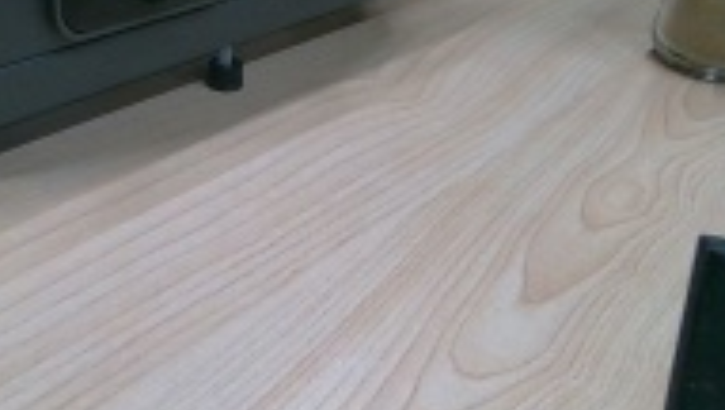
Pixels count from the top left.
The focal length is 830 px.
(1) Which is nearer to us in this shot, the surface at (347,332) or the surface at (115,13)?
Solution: The surface at (347,332).
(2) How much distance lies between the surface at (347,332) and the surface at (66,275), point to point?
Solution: 81mm.
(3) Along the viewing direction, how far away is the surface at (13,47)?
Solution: 261mm.
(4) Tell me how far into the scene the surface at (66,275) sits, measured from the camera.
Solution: 225mm.
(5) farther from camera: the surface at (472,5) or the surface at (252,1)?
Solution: The surface at (472,5).
